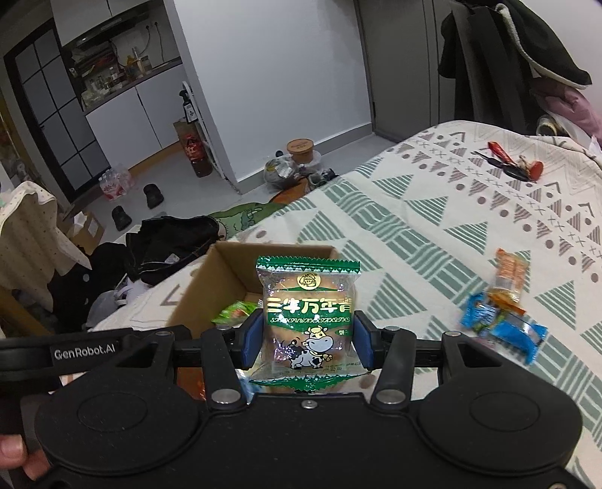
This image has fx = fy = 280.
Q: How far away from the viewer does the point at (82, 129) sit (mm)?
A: 1865 mm
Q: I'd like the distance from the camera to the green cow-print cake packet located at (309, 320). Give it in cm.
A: 13 cm
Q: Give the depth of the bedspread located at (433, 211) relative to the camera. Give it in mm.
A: 398 mm
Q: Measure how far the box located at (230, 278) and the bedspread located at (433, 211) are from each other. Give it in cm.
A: 31 cm
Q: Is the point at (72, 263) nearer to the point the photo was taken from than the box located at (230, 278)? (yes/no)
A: no
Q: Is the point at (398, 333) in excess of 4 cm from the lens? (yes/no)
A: yes
